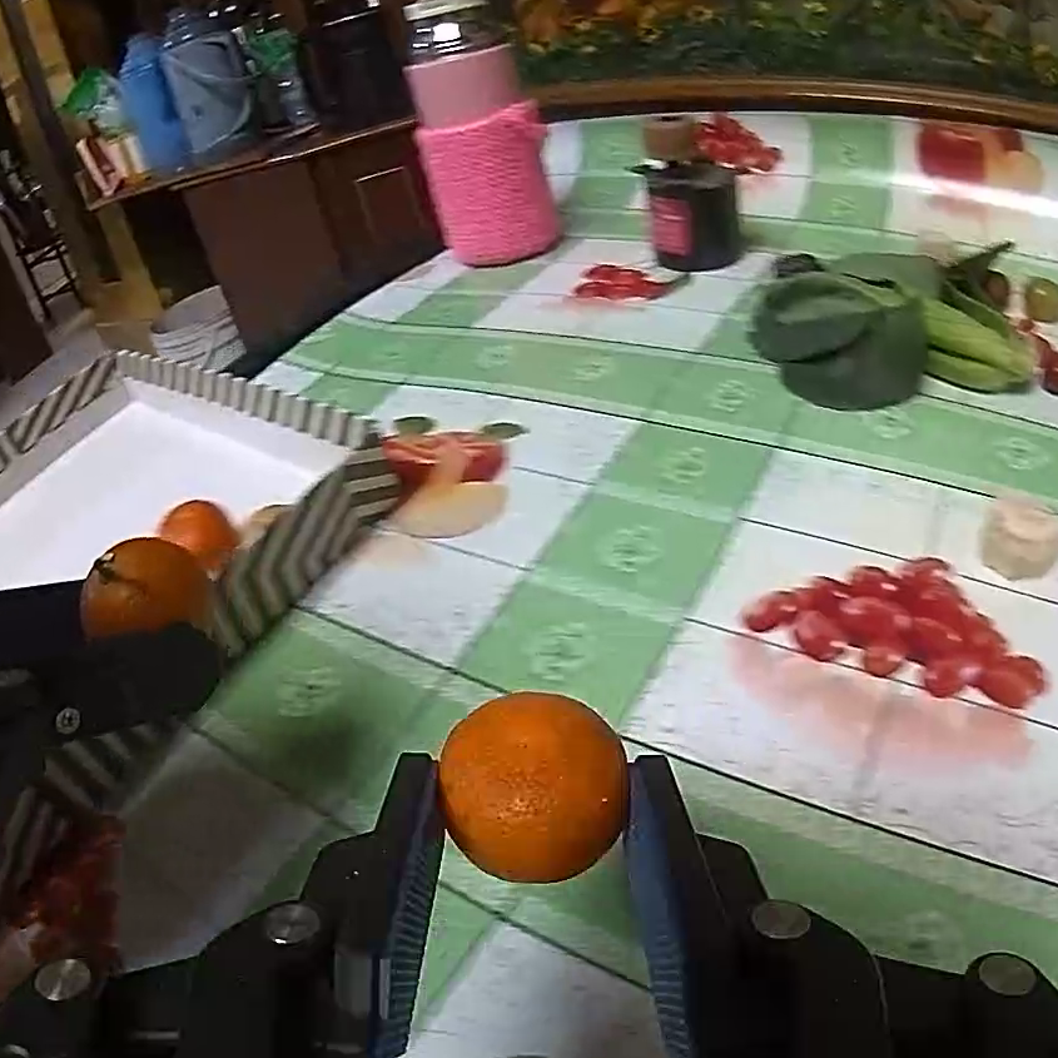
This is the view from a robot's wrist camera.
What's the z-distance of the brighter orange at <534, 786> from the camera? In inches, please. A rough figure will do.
Approximately 4 inches
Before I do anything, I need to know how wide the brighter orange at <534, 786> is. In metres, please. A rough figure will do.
Approximately 0.03 metres
